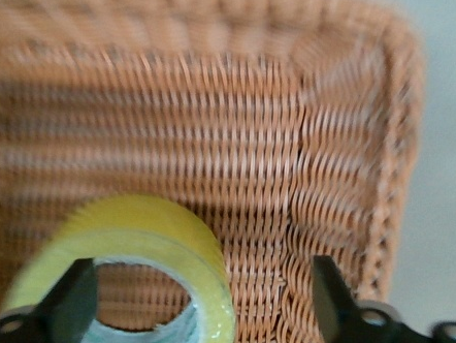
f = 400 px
- Lateral shift needed to align the end effector with the tape @ x=157, y=244 in metres? Tell me briefly.
- 0.022 meters to the left, more or less.
- How far must you still advance to be level with the tape @ x=157, y=244 in metres? Tell me briefly.
- 0.019 meters.
